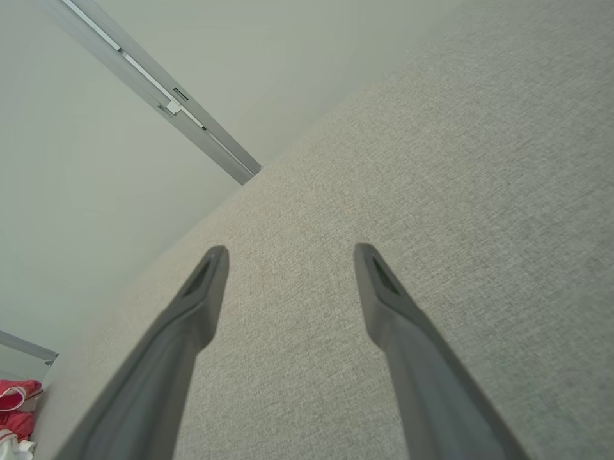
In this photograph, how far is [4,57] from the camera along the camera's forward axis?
554mm

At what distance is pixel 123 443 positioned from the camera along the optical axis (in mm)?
51

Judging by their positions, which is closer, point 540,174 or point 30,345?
point 540,174

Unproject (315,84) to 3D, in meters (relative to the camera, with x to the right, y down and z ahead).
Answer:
(0.019, -0.328, 0.708)

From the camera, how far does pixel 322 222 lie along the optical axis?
10.84 inches

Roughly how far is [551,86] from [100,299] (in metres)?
1.149

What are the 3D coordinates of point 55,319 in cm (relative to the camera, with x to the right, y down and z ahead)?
(-84.6, 30.4, 97.7)

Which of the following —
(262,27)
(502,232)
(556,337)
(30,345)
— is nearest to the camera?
(556,337)

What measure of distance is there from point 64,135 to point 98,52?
0.686ft

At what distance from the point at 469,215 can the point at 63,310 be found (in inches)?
47.55

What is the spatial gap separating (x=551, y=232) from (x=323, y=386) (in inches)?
5.84

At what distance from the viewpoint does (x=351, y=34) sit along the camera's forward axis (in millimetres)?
663

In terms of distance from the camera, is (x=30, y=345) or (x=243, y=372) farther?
(x=30, y=345)

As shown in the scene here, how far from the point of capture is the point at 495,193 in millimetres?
196

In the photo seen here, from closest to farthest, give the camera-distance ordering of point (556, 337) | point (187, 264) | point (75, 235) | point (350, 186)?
point (556, 337) → point (350, 186) → point (187, 264) → point (75, 235)

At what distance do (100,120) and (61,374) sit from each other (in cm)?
52.4

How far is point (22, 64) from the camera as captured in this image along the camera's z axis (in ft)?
1.867

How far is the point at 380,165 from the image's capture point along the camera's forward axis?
274mm

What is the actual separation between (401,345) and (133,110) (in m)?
0.774

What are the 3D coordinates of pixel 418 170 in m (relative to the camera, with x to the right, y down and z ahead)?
(0.083, -0.044, 0.243)

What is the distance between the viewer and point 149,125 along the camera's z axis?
2.260 ft

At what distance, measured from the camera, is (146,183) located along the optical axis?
2.512 feet
